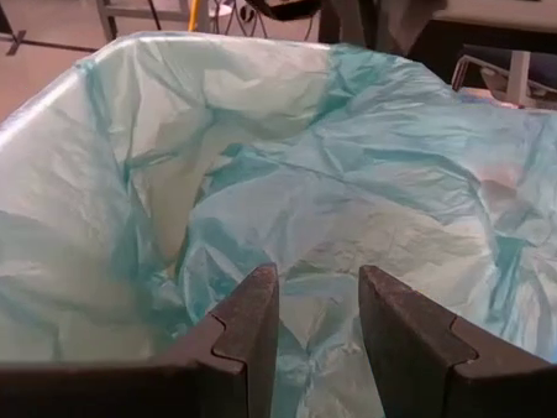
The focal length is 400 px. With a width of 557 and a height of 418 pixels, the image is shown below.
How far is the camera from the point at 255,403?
6.9cm

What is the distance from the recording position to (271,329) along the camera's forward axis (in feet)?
0.274

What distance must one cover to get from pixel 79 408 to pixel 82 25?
3.688m

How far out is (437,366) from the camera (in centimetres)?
6.2

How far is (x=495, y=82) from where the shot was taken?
1.526 meters

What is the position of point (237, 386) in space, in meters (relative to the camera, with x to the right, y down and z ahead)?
(-0.006, 0.024, 0.055)

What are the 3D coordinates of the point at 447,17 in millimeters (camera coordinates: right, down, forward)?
(311, -350, 730)

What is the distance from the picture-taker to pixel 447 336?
0.217 feet

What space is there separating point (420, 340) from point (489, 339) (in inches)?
0.43

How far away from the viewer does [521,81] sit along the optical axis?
136.2 centimetres

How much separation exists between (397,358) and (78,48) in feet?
10.755

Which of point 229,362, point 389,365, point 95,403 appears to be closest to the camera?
point 95,403

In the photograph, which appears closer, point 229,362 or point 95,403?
point 95,403

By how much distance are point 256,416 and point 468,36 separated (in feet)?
2.792

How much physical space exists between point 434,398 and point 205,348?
0.125ft

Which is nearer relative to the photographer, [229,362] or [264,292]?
[229,362]

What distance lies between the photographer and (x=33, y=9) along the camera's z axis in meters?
3.324

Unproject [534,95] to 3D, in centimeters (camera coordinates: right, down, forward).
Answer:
(92.7, -41.0, 142.8)

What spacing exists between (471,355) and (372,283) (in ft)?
0.110

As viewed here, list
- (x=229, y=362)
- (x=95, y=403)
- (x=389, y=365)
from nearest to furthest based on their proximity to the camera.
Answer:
1. (x=95, y=403)
2. (x=229, y=362)
3. (x=389, y=365)

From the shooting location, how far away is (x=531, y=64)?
4.496 feet

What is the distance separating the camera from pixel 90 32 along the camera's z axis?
2984 millimetres
